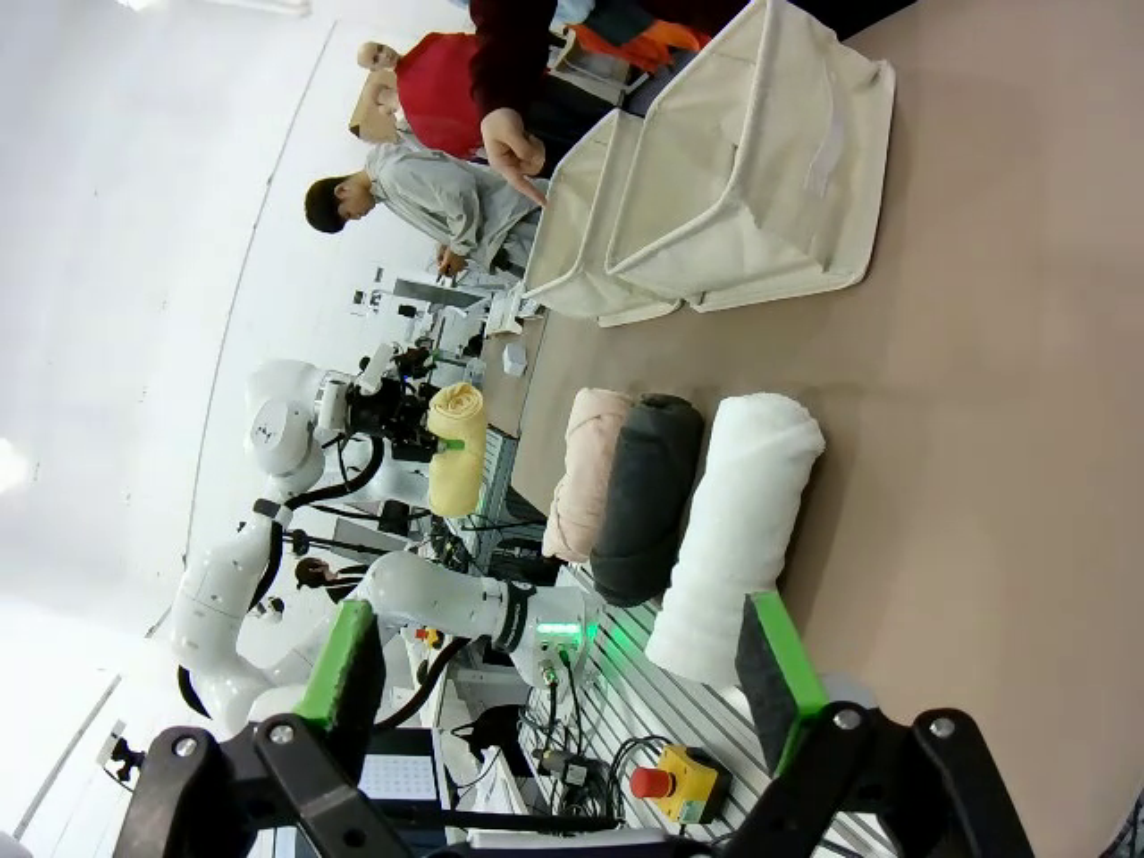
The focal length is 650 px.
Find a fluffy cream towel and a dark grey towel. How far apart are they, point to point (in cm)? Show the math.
Fluffy cream towel: at (597, 419), depth ≈ 76.5 cm
Dark grey towel: at (662, 437), depth ≈ 60.0 cm
Offset across the image ≈ 5.8 cm
Depth offset = 76.5 - 60.0 = 16.5 cm
Distance = √(offset across the image² + depth offset²) = √(5.8² + 16.5²) = 17.5 cm
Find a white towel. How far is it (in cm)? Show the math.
Location: (769, 442)
Edge pixels: (688, 676), (781, 396)
Apparent size = √((781 - 688)² + (676 - 396)²) = 295 px
Actual size ≈ 20.9 cm
Distance from the camera = focal length · actual size / apparent size = 650 · 20.9 / 295 = 46.1 cm
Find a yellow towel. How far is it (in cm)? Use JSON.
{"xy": [458, 406], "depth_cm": 90.5}
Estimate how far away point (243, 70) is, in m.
4.131
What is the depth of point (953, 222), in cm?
37.4
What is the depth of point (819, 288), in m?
0.490
